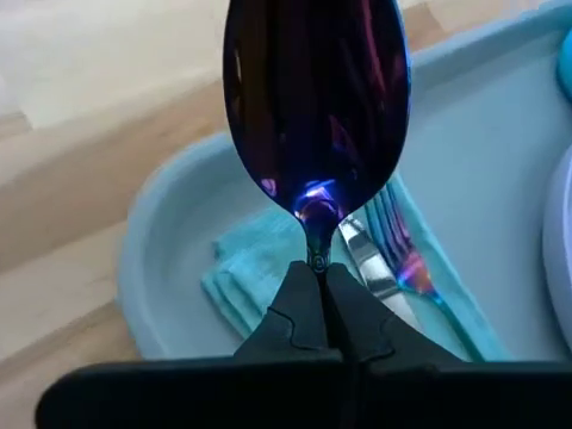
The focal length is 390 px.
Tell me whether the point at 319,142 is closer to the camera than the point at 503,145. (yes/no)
Yes

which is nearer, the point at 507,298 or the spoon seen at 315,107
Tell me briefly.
The spoon seen at 315,107.

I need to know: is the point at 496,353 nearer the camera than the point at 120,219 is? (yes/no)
No

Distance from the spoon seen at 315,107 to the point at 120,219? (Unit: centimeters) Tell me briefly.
13.0 centimeters

